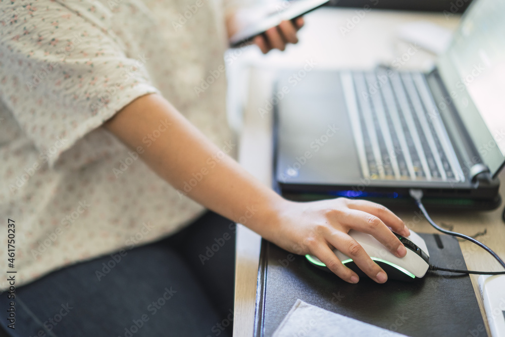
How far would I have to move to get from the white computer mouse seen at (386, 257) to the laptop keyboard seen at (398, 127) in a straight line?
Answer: About 0.222 m.
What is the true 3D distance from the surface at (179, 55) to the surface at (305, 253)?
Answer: About 0.364 m.
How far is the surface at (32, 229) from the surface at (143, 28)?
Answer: About 0.290 m.
